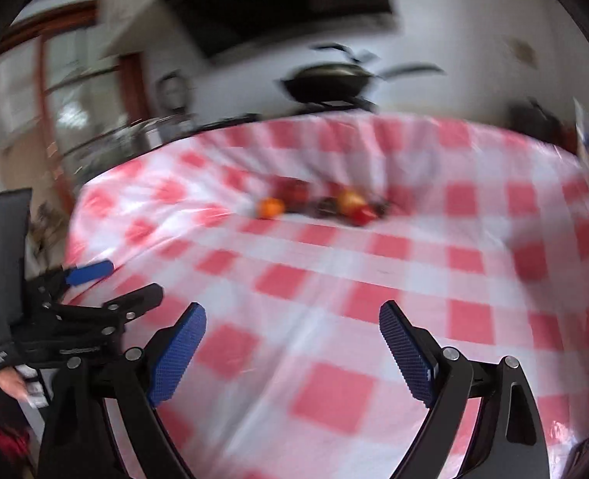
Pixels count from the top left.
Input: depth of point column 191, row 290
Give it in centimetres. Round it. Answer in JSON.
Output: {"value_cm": 32}
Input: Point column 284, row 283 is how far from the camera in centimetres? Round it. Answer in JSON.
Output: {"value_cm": 31}
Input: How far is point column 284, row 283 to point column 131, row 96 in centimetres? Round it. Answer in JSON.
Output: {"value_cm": 182}
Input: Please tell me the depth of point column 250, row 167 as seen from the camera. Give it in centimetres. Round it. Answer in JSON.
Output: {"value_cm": 51}
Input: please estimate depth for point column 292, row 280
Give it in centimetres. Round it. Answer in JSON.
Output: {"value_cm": 31}
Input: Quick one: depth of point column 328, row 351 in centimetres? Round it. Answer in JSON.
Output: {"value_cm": 22}
